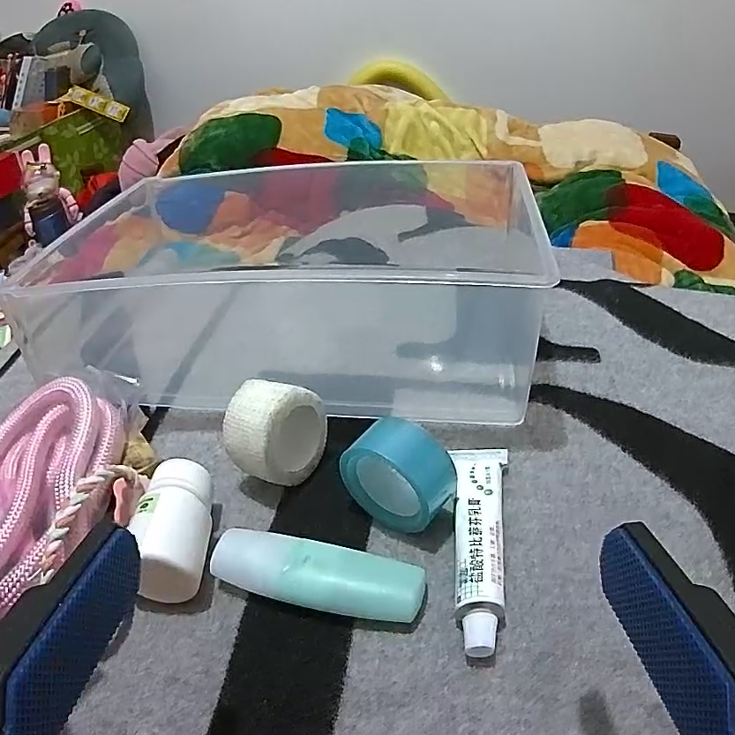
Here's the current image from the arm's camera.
If the photo were a map with north at the top, would the white ointment tube at (476, 549) be south of the white bandage roll at (276, 430)?
yes
Viewed upside down, would the white bandage roll at (276, 430) look lower in the photo than the white ointment tube at (476, 549)?
yes
Trimming the picture from its left side, which would disappear sooner: the white pill bottle at (171, 528) or the white ointment tube at (476, 549)?
the white pill bottle
If an object at the centre and the white pill bottle at (171, 528) were listed from left to right, would the white pill bottle at (171, 528) be listed before or after the centre object?
before
